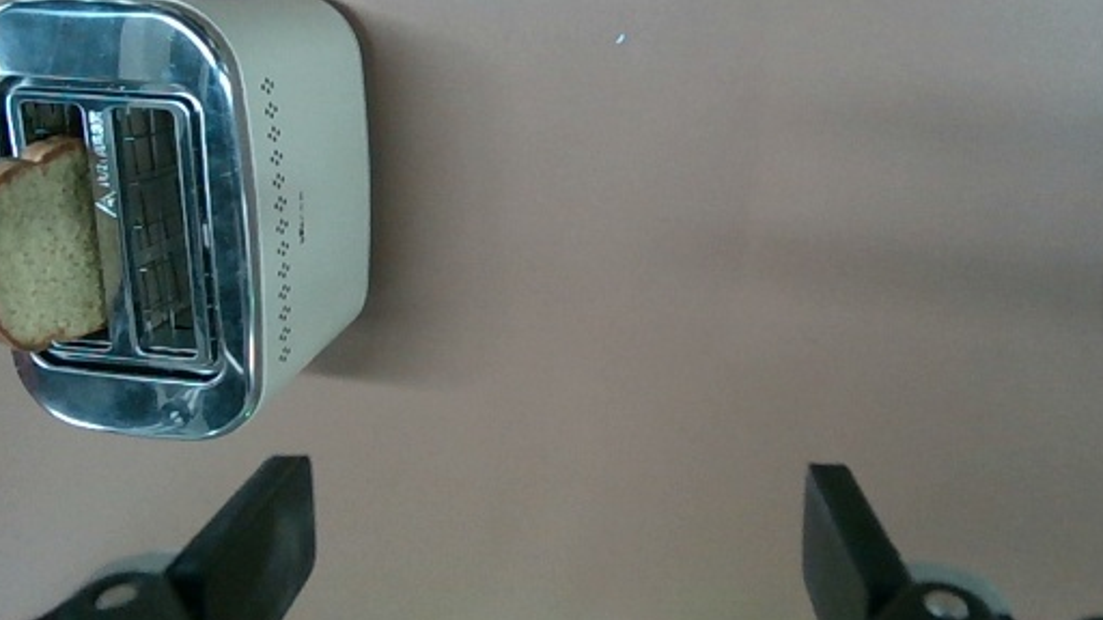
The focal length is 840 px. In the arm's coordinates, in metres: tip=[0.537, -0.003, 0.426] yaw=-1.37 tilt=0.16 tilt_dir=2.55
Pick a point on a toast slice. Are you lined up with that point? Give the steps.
Toast slice: pixel (29, 265)
Where the gripper would land: (669, 159)
Offset right in the image ~ -0.316 m
Offset up in the image ~ -0.021 m
Image right, in the arm's axes = (cos(yaw), sin(yaw)) = (cos(-1.37), sin(-1.37)) = (0.199, -0.980)
Image up, in the arm's axes = (-sin(yaw), cos(yaw)) = (0.980, 0.199)
Move = offset right * image right + offset up * image up = -0.316 * (0.199, -0.980) + (-0.021) * (0.980, 0.199) = (-0.083, 0.306) m
Target = tip + move = (0.537, -0.003) + (-0.083, 0.306) = (0.454, 0.303) m
Distance to move = sqrt((-0.083)**2 + 0.306**2) = 0.317 m
Lined up (within 0.02 m)? 0.317 >= 0.02, so no
